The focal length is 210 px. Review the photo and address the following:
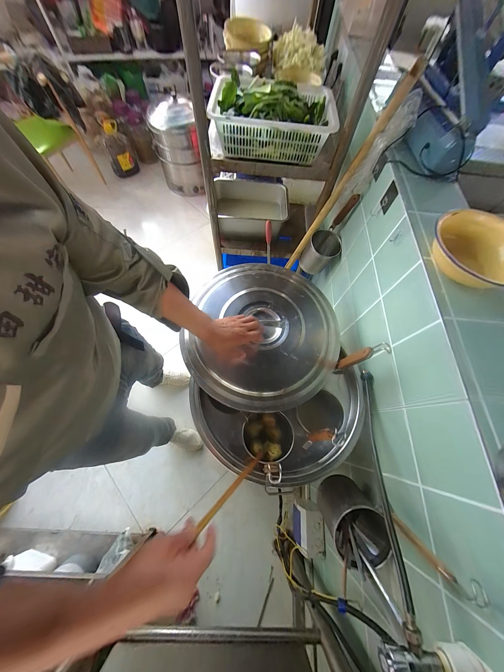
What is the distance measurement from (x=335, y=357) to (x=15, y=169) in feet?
2.155

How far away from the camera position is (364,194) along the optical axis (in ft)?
2.258

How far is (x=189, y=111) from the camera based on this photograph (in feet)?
4.494

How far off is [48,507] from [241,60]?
2.050 metres

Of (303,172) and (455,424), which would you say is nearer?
(455,424)

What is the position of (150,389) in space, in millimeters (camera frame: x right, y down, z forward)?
(-584, 304, 1225)

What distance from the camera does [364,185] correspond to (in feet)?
2.203

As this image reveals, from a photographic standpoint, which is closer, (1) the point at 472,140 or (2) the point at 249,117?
(1) the point at 472,140

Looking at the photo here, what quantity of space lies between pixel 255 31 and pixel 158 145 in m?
1.251

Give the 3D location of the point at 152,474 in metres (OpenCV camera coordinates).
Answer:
(-0.541, 0.750, 1.157)

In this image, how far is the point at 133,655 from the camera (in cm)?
50.8

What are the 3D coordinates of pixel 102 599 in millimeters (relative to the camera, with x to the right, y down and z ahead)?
(-165, 291, 236)

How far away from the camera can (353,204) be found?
742mm

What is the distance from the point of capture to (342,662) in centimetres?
51.3

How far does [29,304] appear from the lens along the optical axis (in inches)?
6.20

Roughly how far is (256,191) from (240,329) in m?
0.896

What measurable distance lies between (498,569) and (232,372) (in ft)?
1.727

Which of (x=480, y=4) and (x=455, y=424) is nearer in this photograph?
(x=455, y=424)

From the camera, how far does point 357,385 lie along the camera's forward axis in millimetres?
613

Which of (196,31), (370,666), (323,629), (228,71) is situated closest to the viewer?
(370,666)

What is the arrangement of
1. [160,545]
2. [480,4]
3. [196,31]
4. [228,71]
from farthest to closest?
[196,31], [228,71], [480,4], [160,545]

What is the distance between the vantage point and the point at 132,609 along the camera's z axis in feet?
0.783

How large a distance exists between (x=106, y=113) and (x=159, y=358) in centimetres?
238.8
